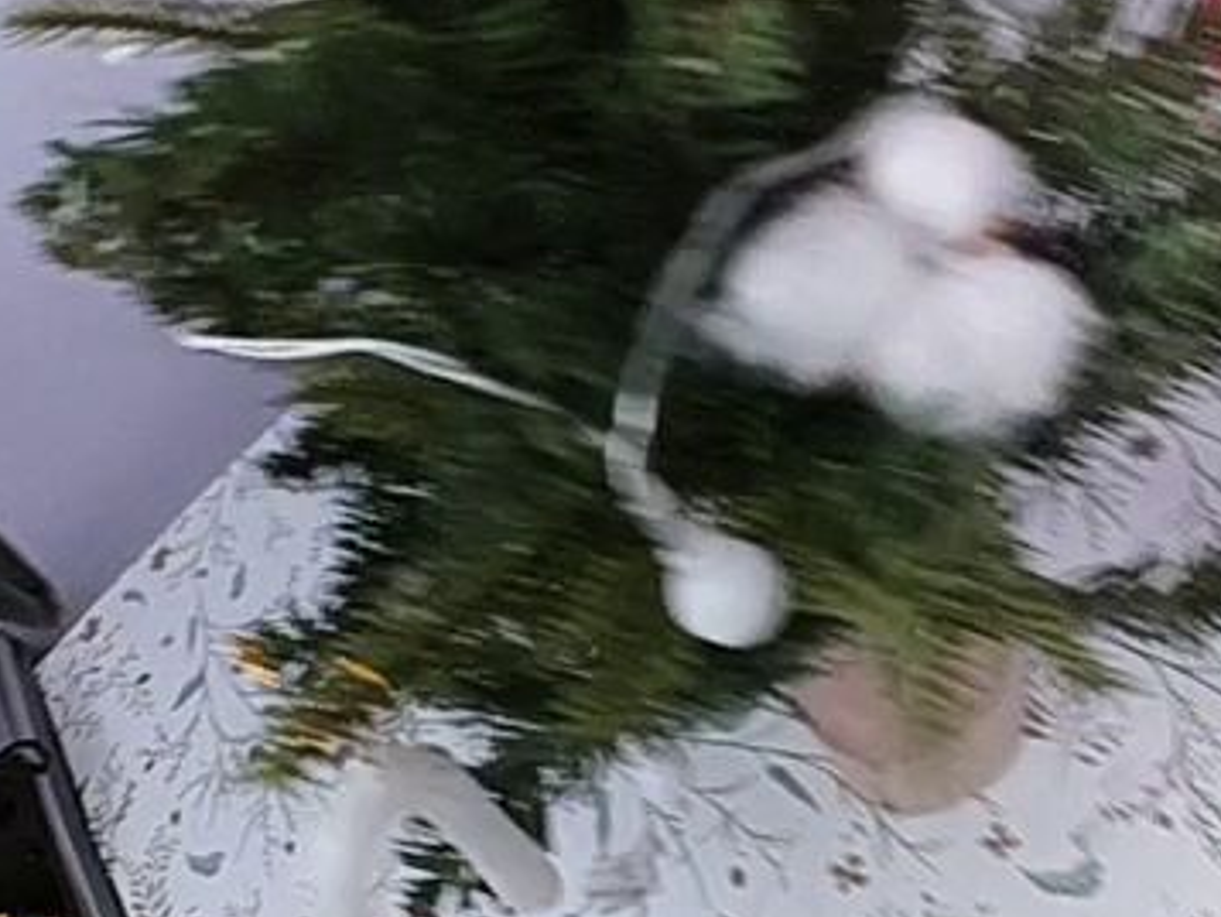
teleop here, will the ornament at (x=819, y=278) fit between the pads at 0.43 inches open?
A. No B. Yes

A.

What's the grasp width for the small white ball at (x=949, y=176)?
A. 0.3 inches B. 0.5 inches C. 1.1 inches

C.

What's the minimum gripper opening that fits around the small white bulb at (x=730, y=593)?

0.7 inches

Compute the norm of the vector from the ornament at (x=819, y=278) to the small white ball at (x=949, y=176).
A. 1.6 inches B. 1.1 inches

B.

